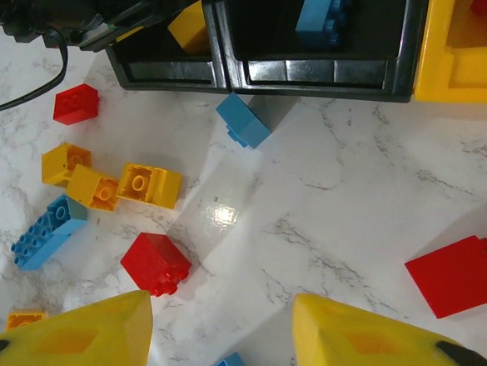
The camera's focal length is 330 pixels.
If a vertical crop line were drawn between the red lego at 155,263 and the blue brick at 247,130, which side, right or left, should you keep to retain the red lego at 155,263? left
Scanning the photo from top to bottom, which of the blue brick at 247,130 or the red lego at 155,263 would you reach last? the red lego
An arrow drawn on the photo from the red lego at 155,263 to the blue brick at 247,130 points which way horizontally, left or right? right
If the yellow bin at 452,63 is the target, which direction of camera turn would correct the aim, right or left? right
